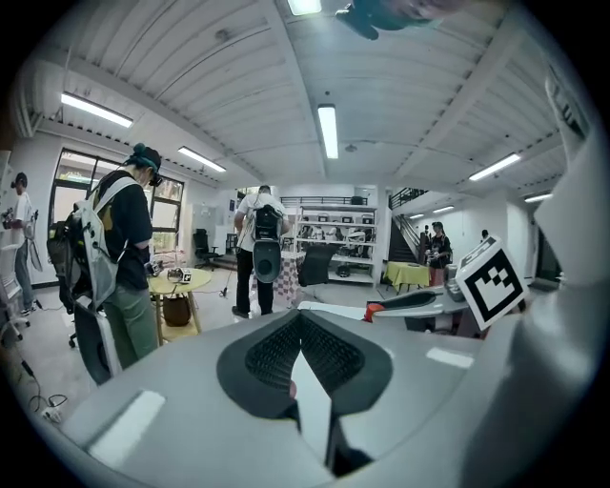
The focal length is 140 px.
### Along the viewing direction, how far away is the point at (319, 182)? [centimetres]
It's about 389.7 centimetres away.

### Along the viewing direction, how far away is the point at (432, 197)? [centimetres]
It's about 389.0 centimetres away.

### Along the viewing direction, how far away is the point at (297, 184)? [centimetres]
It's about 406.7 centimetres away.

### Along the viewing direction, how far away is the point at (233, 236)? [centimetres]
It's about 502.3 centimetres away.

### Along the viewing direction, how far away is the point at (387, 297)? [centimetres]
It's about 251.8 centimetres away.

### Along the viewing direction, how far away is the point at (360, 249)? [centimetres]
It's about 383.0 centimetres away.

